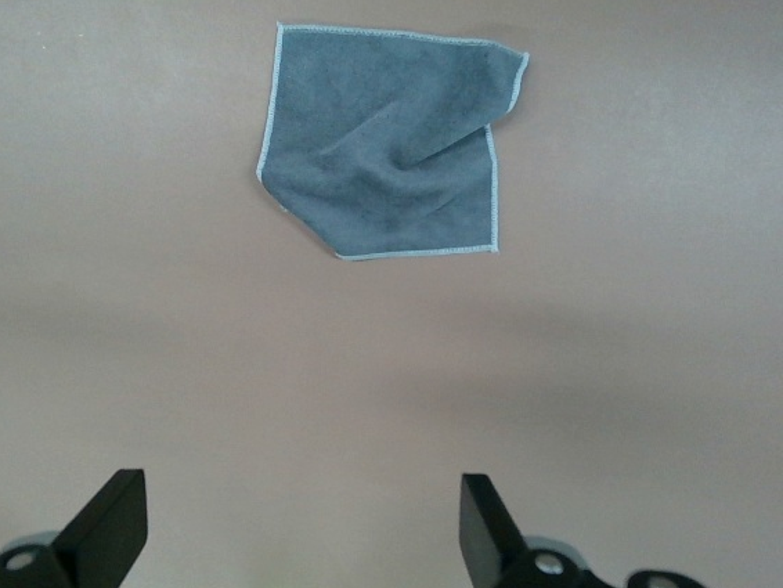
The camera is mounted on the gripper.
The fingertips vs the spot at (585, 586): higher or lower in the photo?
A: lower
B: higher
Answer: B
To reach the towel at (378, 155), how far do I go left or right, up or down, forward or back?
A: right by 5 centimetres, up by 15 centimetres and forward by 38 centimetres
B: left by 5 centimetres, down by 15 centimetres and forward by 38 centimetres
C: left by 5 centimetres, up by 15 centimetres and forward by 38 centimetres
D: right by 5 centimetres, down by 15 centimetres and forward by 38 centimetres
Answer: A
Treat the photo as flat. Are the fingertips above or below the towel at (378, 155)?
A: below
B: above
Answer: A
